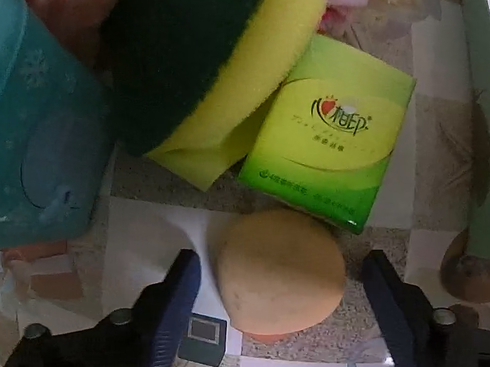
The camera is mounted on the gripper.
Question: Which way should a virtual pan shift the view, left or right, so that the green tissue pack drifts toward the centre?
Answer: Right

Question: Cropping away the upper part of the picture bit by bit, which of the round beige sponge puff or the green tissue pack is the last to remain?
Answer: The round beige sponge puff

